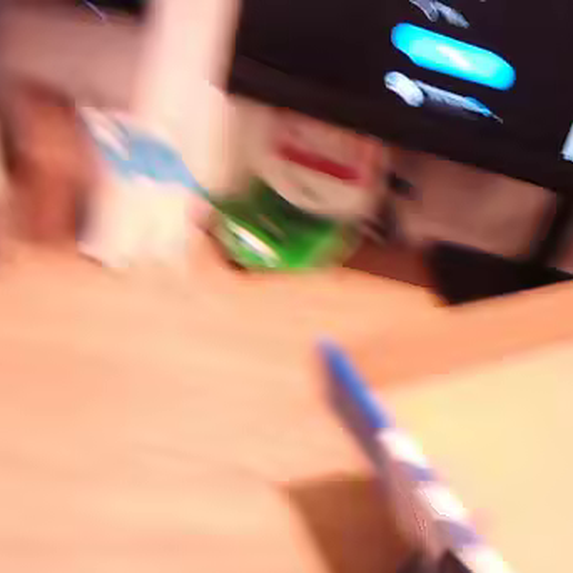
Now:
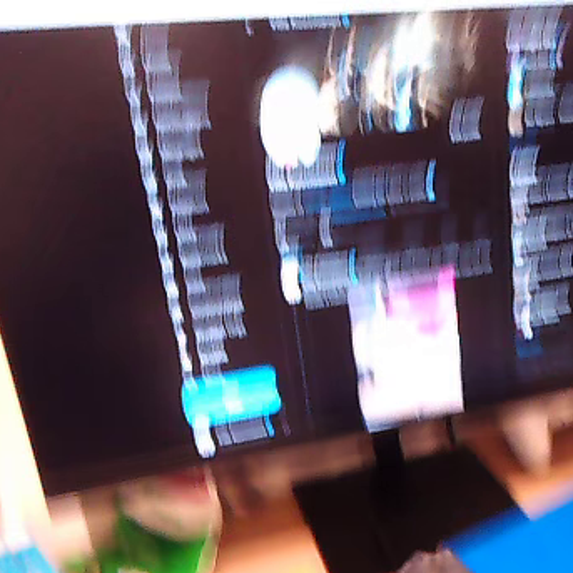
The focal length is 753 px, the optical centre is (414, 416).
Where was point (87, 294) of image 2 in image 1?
out of view
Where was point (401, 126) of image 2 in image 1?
out of view
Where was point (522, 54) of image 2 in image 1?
out of view
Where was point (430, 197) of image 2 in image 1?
out of view
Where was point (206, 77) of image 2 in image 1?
out of view
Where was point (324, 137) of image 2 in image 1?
out of view
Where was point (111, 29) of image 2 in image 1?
out of view
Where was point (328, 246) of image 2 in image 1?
out of view
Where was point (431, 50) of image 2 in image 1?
out of view
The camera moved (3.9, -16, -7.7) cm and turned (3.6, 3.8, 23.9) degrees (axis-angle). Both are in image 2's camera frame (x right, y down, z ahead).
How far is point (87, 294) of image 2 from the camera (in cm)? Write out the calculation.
In image 1: out of view, so can't triangulate
Depth by eye ≈ 47.7 cm
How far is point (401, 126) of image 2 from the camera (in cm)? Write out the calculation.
In image 1: out of view, so can't triangulate
Depth by eye ≈ 51.0 cm
